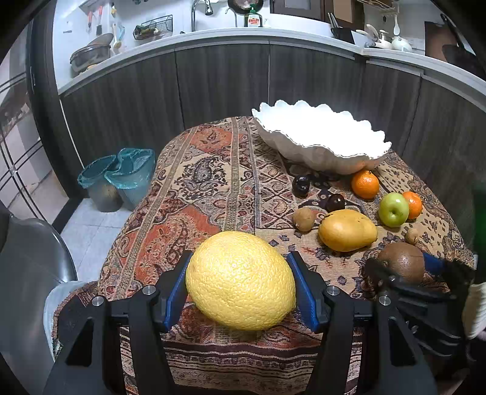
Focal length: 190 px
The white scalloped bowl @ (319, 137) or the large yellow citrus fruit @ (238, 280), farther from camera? Farther: the white scalloped bowl
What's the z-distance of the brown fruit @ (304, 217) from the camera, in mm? I'd say 193 millimetres.
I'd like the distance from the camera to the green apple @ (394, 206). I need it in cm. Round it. It's roughly 18 centimetres from the lens.
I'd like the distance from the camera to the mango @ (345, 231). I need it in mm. Estimated at 161 millimetres.
